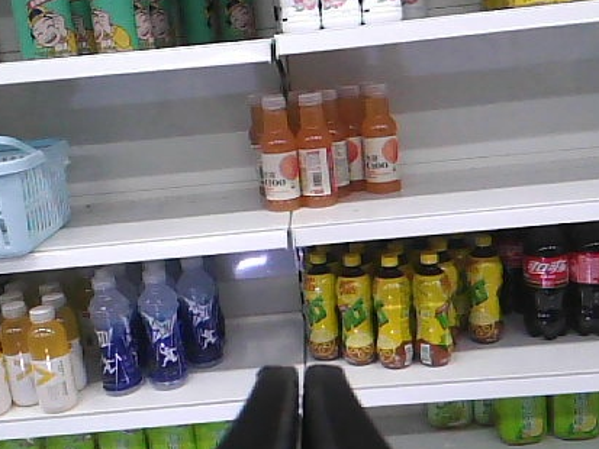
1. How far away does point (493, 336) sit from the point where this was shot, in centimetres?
About 132.7 cm.
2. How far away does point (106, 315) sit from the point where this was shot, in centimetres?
About 125.5 cm.
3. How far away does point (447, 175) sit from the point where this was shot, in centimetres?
About 139.6 cm.
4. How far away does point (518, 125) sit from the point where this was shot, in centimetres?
About 143.9 cm.
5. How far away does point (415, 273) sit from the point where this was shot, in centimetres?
About 124.4 cm.
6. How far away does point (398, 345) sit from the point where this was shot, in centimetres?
About 125.5 cm.
